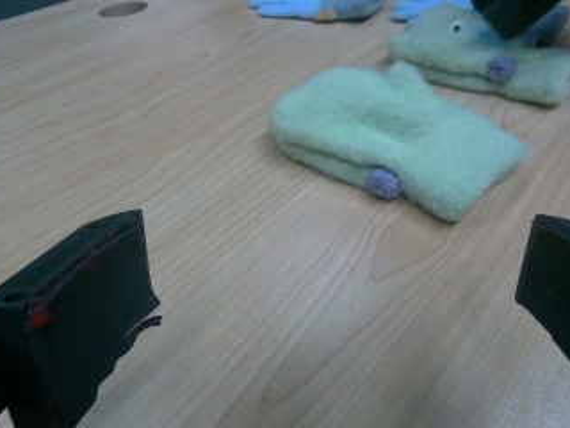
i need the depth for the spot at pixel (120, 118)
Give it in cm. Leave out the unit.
24.5
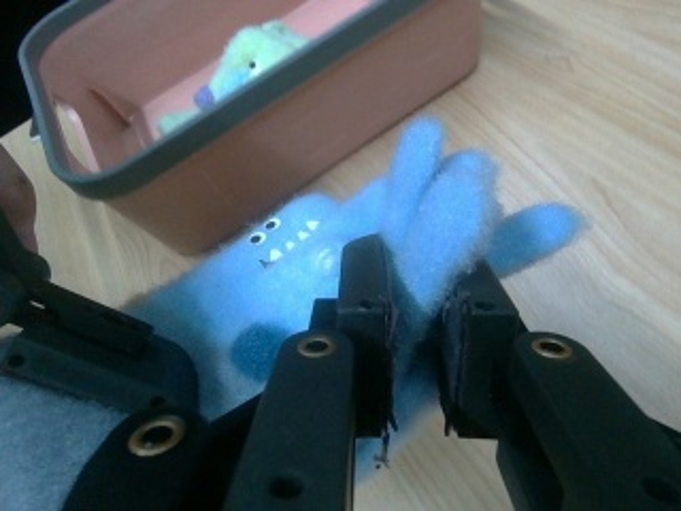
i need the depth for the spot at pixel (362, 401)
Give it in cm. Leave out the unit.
7.9
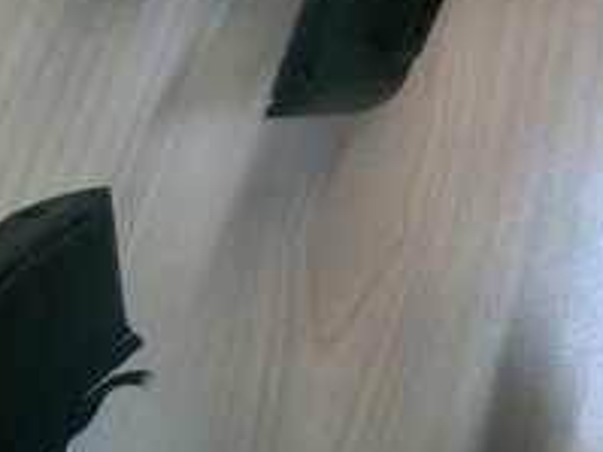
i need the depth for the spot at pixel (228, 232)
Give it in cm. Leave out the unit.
16.6
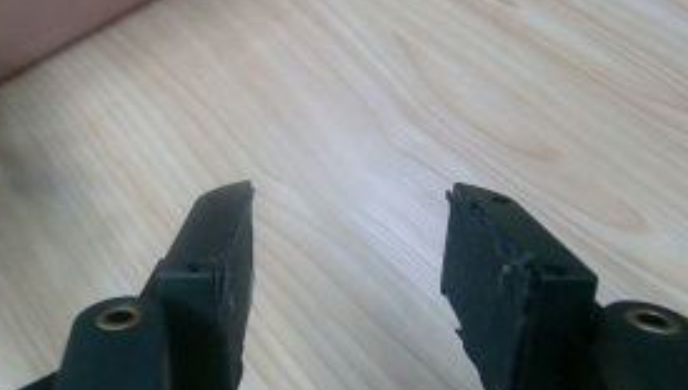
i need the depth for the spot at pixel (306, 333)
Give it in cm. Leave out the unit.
20.0
